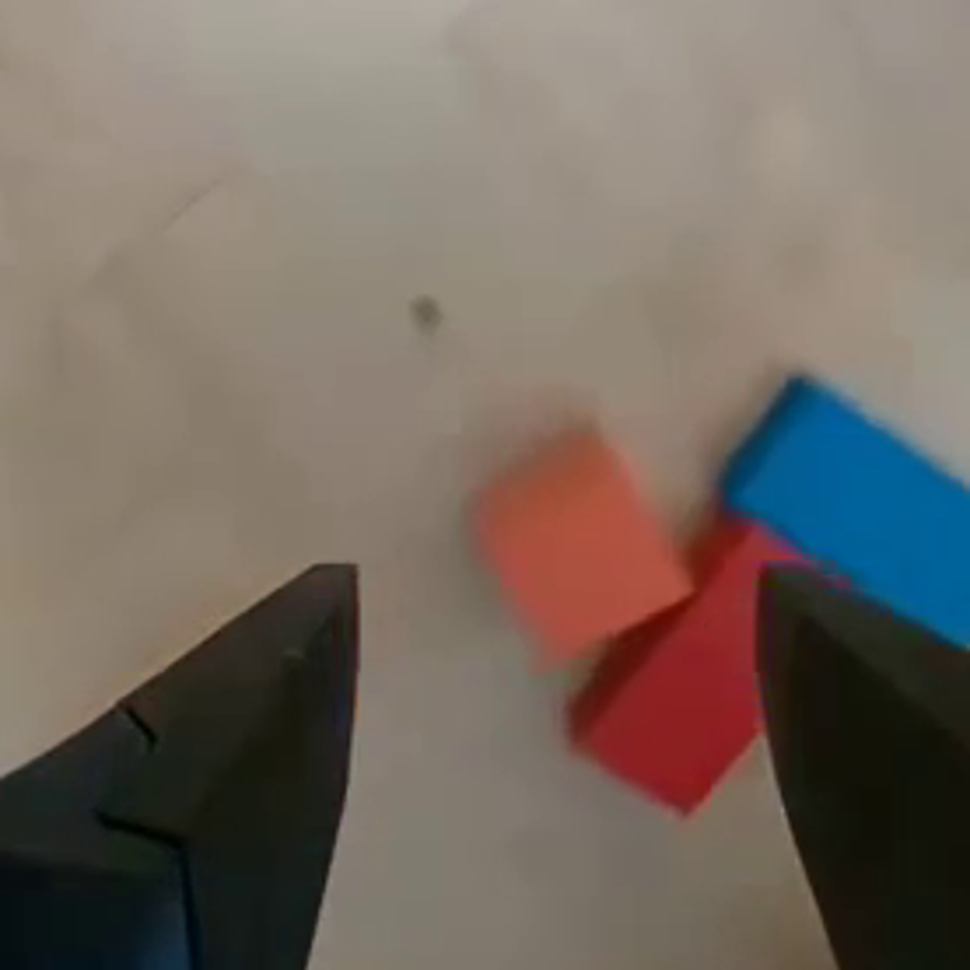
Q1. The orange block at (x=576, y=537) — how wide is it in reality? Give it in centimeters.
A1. 3.1 centimeters

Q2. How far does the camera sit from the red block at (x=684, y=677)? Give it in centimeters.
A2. 23.0 centimeters

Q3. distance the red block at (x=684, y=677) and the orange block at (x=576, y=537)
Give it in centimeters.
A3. 4.6 centimeters

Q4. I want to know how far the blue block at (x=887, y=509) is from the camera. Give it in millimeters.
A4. 222 millimeters

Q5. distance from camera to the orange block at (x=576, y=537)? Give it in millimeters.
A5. 207 millimeters

